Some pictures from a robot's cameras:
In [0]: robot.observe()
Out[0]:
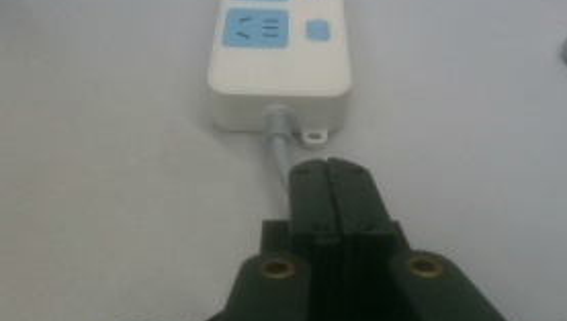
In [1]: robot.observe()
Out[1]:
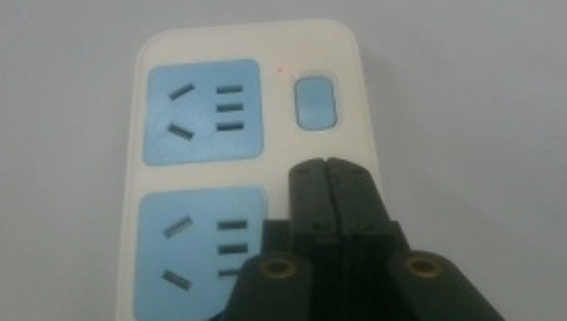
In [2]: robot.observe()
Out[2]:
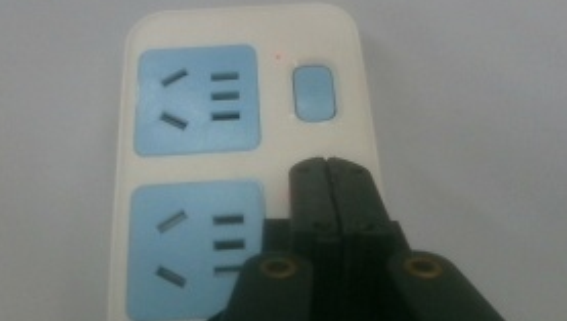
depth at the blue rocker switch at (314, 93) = 13 cm
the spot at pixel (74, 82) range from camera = 16 cm
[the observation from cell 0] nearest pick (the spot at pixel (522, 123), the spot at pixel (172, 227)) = The spot at pixel (172, 227)
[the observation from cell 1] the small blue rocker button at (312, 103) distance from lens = 13 cm
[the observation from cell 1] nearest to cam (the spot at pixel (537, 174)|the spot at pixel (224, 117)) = The spot at pixel (224, 117)
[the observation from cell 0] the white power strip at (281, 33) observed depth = 24 cm
